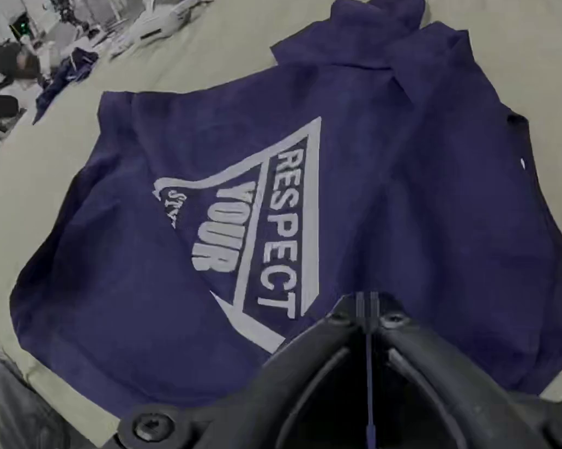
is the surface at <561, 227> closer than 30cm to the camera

yes

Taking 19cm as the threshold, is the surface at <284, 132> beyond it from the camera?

yes

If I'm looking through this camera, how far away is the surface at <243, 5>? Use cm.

65.9cm

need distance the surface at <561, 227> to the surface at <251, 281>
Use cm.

24.5cm

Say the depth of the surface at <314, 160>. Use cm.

27.1cm

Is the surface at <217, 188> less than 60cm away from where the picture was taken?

yes

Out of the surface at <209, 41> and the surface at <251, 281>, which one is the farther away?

the surface at <209, 41>

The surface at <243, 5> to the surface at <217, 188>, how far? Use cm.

62.3cm

